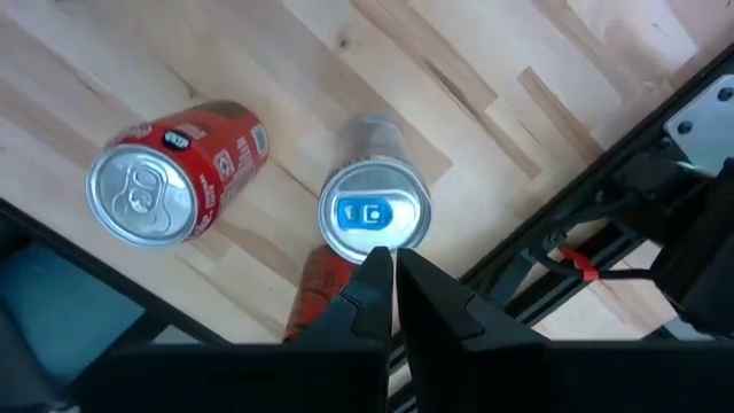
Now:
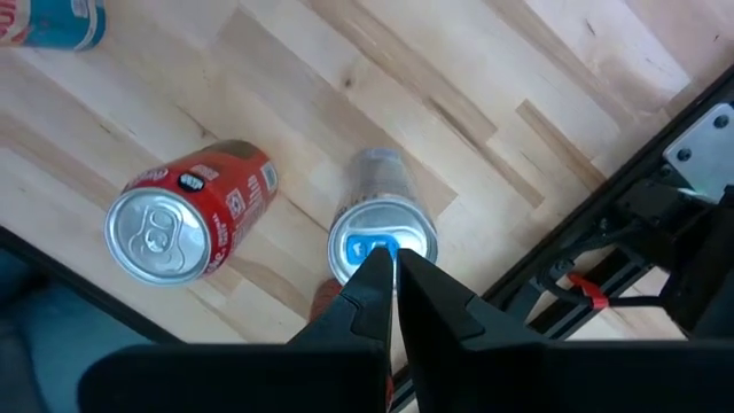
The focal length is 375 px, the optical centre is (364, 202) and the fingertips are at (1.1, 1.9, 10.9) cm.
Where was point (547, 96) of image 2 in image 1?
[550, 64]
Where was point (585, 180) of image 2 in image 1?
[583, 152]
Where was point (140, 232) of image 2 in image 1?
[123, 191]
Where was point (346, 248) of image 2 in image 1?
[337, 211]
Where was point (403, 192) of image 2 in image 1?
[397, 155]
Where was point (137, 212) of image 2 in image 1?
[119, 170]
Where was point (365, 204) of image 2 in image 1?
[358, 166]
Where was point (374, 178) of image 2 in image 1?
[368, 141]
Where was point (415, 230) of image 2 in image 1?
[409, 195]
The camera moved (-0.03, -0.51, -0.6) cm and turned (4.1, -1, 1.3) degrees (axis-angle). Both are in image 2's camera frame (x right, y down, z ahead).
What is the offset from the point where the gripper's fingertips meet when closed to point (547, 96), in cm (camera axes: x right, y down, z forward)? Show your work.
Same point in image 1: (550, 64)
Lens distortion: small
Without the rotation = (550, 64) rotated by (-4.1, 1, -1.3) degrees = (551, 89)
Parallax in y = 89 − 96 = -7 px, too small to triangulate
Depth ≈ 27.8 cm
Right of the camera ≈ 13.8 cm
Down from the camera ≈ -7.9 cm
Offset = (right, down, depth) − fingertips = (13.8, -7.9, 27.8) − (1.1, 1.9, 10.9) = (12.7, -9.8, 16.9) cm
If I closed now, would that point be between the fingertips? no
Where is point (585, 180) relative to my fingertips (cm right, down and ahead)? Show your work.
Same point in image 1: (583, 152)
Lens distortion: small
Without the rotation = (583, 152) rotated by (-4.1, 1, -1.3) degrees = (589, 174)
Parallax in y = 174 − 180 = -6 px, too small to triangulate
Depth ≈ 29.8 cm
Right of the camera ≈ 17.8 cm
Down from the camera ≈ -1.7 cm
Offset = (right, down, depth) − fingertips = (17.8, -1.7, 29.8) − (1.1, 1.9, 10.9) = (16.7, -3.6, 18.9) cm
If I closed now, would that point be between the fingertips? no
